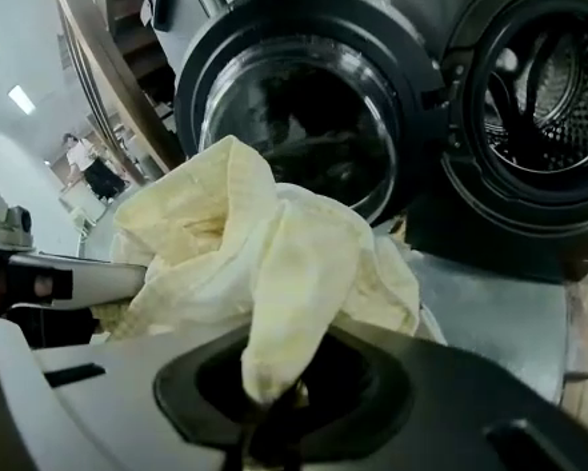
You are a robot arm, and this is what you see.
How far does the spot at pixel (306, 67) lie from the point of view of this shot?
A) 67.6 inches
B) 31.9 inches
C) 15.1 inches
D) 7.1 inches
D)
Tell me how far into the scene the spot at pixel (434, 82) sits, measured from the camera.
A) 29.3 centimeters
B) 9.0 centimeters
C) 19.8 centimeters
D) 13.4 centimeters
C)
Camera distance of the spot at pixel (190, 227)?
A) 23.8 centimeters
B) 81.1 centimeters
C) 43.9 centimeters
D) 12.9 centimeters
D)
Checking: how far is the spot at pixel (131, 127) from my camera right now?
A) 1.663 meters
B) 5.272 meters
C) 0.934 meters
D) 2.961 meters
C)
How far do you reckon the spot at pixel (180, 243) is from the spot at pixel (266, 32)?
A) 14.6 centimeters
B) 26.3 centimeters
B)
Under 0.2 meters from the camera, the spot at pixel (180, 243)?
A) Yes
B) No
A)
